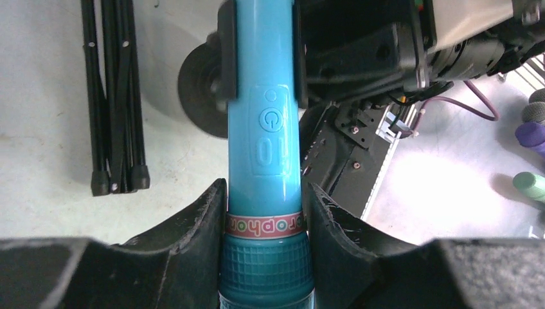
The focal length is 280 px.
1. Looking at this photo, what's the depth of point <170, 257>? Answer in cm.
5.7 centimeters
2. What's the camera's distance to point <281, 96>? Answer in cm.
12.4 centimeters
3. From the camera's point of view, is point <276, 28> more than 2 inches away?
Yes
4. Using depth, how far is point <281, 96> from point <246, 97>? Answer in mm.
16 millimeters
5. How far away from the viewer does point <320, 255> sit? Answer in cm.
10.8 centimeters
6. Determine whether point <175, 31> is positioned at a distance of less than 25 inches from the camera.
Yes
